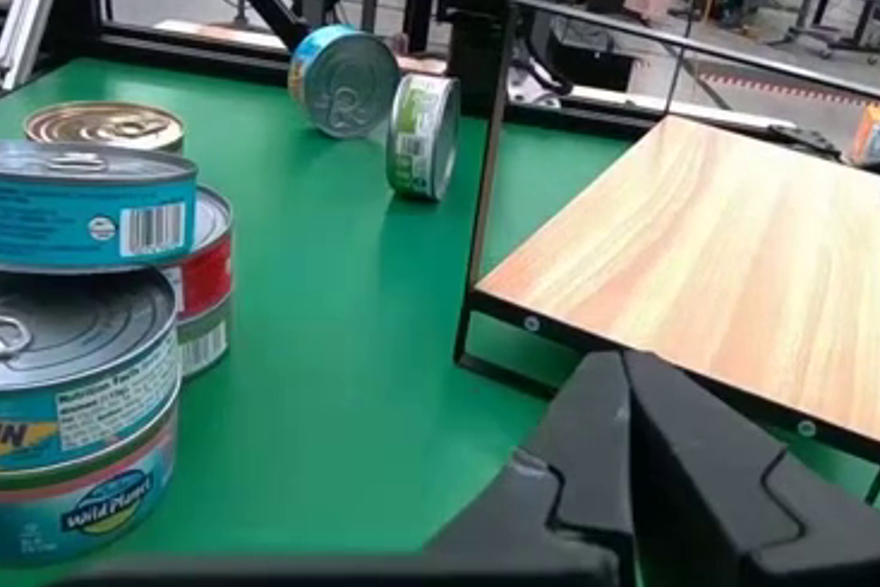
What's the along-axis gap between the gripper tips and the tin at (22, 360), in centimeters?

10.3 centimeters.

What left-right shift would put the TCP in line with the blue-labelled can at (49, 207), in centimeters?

15.9 centimeters to the left.

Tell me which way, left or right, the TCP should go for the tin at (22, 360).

Left.

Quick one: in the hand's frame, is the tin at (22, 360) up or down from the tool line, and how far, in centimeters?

5.0 centimeters down.

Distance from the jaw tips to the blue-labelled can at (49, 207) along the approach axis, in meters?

0.130 meters.

